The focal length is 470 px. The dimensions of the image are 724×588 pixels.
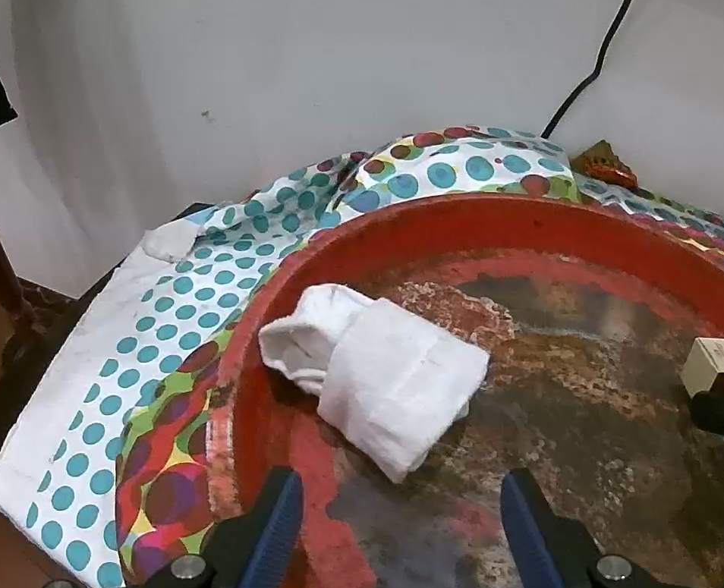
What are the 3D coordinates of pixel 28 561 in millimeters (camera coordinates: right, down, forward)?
(-288, 208, 268)

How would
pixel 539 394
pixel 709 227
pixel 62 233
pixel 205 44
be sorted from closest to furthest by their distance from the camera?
pixel 539 394 → pixel 709 227 → pixel 205 44 → pixel 62 233

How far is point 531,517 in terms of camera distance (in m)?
0.086

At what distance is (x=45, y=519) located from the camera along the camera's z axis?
0.286 m

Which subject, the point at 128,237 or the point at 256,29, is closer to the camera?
the point at 256,29

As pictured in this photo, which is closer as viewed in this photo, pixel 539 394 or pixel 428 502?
pixel 428 502

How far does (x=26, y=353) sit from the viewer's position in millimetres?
437

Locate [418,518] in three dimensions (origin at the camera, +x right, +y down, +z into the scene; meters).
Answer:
(0.021, 0.084, 0.161)

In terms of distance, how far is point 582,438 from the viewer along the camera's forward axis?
0.188m

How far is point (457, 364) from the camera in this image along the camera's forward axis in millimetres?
166

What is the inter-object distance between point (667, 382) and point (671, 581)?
0.382 feet

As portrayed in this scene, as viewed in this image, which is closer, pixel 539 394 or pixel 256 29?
pixel 539 394

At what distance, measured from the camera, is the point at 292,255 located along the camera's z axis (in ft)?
0.780

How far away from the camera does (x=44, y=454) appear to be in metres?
0.337

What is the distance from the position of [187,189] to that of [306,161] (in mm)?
232

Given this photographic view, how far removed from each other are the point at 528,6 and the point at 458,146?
0.576 feet

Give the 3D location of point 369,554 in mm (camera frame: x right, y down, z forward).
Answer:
(1, 93, 149)

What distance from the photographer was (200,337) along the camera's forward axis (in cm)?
45.7

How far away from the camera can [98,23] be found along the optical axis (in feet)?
1.864

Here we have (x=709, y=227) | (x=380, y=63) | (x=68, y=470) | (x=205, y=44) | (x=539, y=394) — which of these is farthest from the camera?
(x=205, y=44)

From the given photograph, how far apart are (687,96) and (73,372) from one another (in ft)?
2.231

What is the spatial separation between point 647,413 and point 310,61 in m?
0.497

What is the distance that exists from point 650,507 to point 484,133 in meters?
0.364
